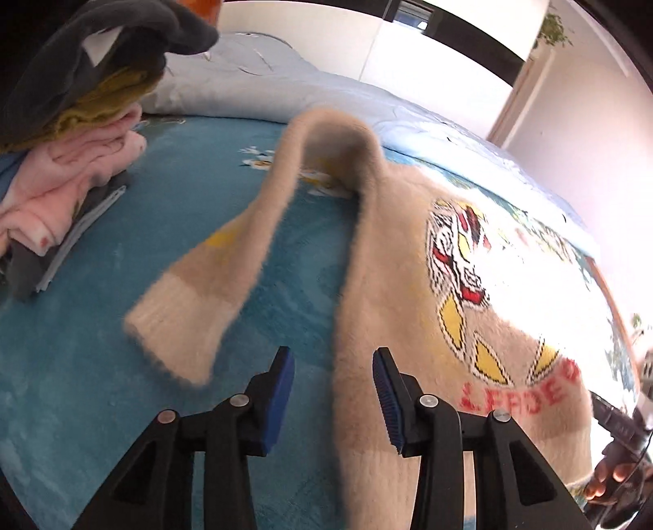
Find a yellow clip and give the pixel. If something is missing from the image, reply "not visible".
not visible
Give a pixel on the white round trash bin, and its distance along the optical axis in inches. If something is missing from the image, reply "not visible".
not visible
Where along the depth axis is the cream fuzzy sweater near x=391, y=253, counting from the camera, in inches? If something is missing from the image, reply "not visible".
The depth is 8.3 inches.
